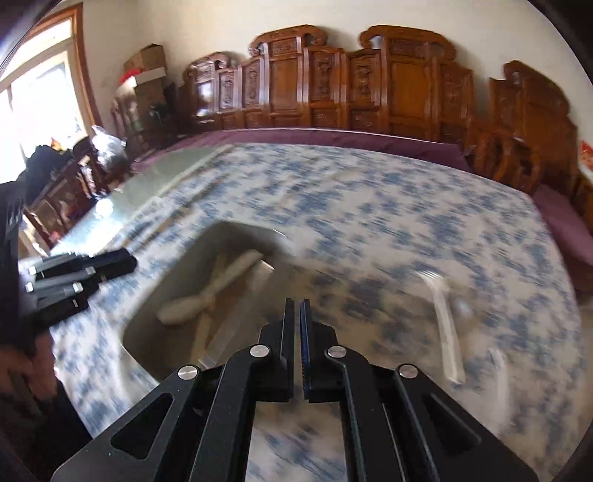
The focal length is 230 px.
Seen from the camera, the spot at pixel [150, 121] lies at a depth of 138.4 centimetres.
The camera sees the spot at pixel [151, 145] at a depth of 143.3 centimetres.
Looking through the camera, the spot at pixel [371, 272] is about 28.0 centimetres away.
Of the spot at pixel [205, 237] and the spot at pixel [228, 211], the one with the larger depth is the spot at pixel [228, 211].
